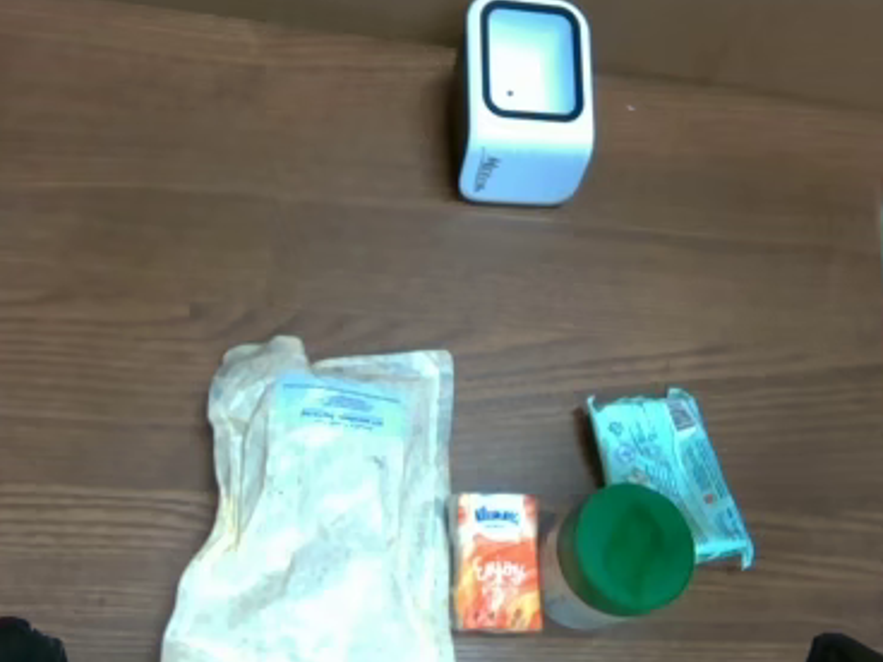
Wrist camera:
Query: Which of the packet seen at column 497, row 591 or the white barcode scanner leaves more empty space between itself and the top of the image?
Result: the packet
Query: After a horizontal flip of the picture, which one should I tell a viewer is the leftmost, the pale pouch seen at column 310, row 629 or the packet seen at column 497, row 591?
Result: the packet
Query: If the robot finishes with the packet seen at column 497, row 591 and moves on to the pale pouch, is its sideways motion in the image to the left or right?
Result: left
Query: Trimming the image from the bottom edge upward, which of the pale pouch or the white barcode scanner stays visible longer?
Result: the white barcode scanner
